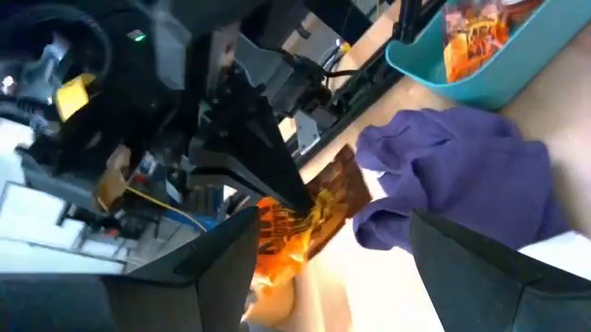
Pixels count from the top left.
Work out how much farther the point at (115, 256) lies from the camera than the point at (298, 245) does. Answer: 4171 mm.
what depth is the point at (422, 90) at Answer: 405 mm.
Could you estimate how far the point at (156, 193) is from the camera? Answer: 2375 mm.
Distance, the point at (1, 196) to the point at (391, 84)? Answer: 4466 mm.
